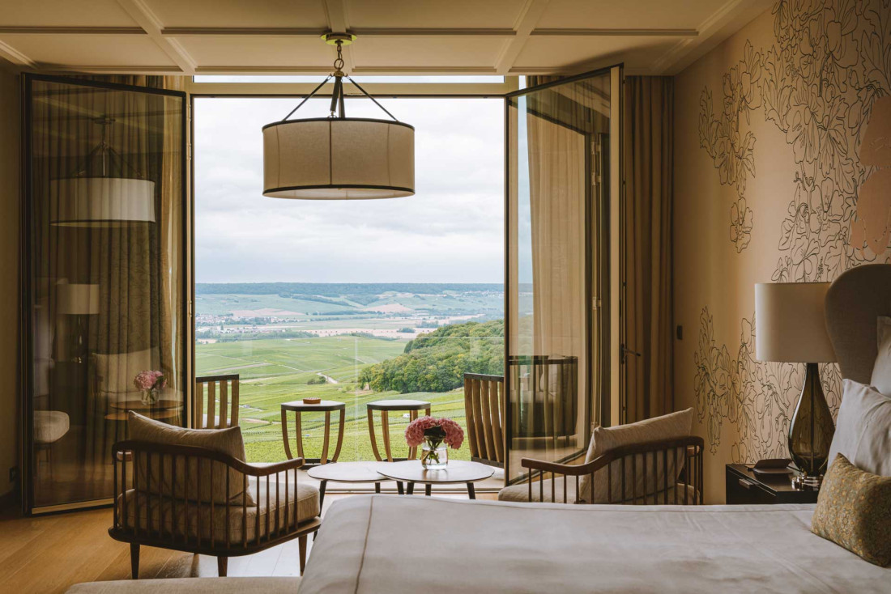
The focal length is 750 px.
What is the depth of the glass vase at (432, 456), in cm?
416.8
